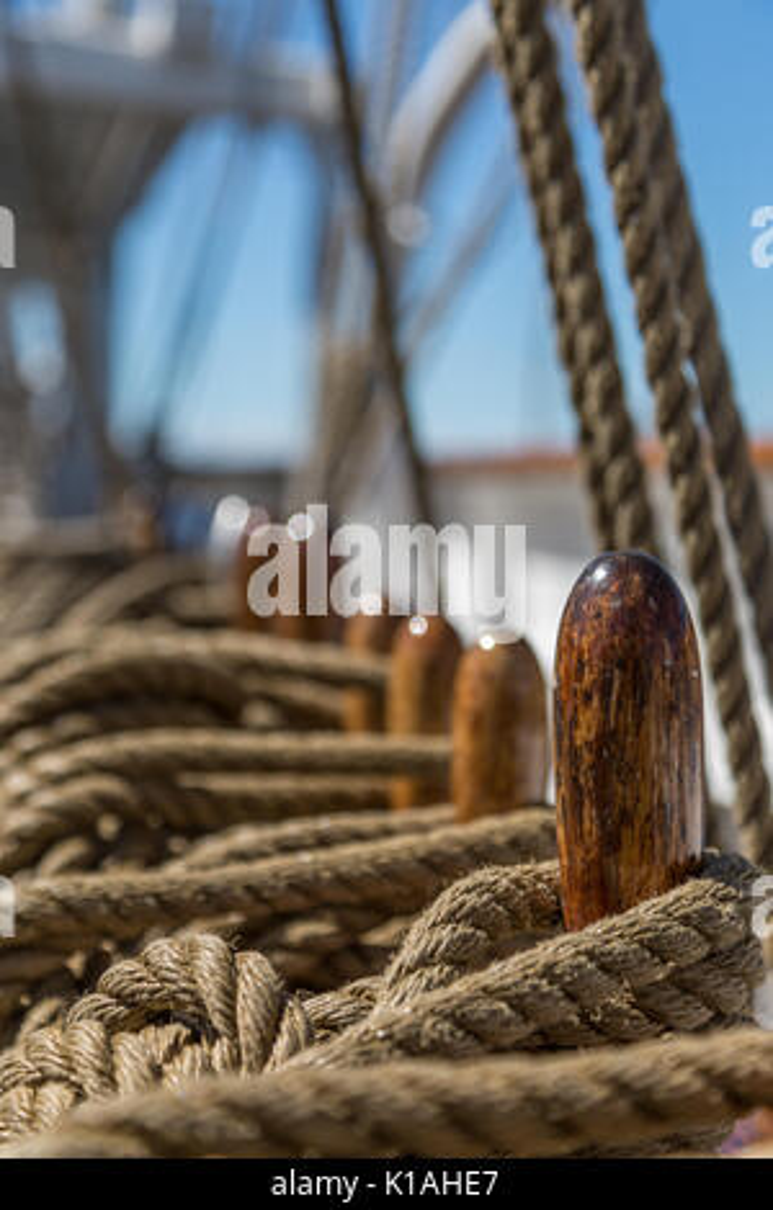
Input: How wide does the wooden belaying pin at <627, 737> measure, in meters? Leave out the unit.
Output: 0.047
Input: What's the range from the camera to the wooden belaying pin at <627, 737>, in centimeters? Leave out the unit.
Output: 66.8
